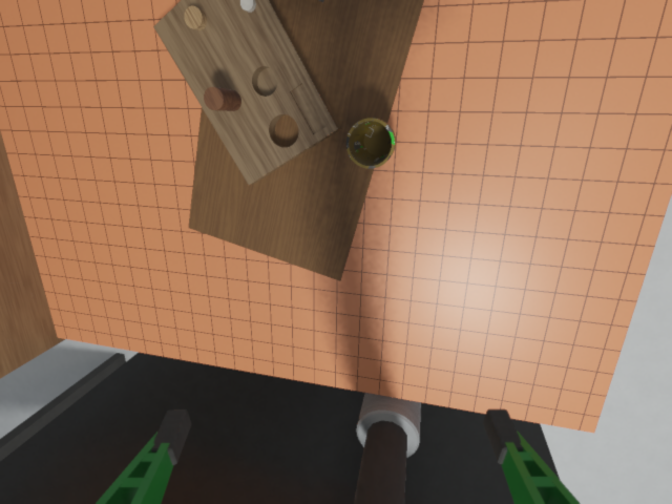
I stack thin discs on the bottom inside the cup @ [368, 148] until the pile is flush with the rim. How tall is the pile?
6 centimetres
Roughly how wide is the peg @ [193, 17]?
2 centimetres
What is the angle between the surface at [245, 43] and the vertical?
90 degrees
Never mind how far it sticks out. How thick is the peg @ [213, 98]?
2 centimetres
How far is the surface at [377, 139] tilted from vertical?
90 degrees
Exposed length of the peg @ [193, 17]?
1 centimetre
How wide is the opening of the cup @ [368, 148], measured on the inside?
4 centimetres
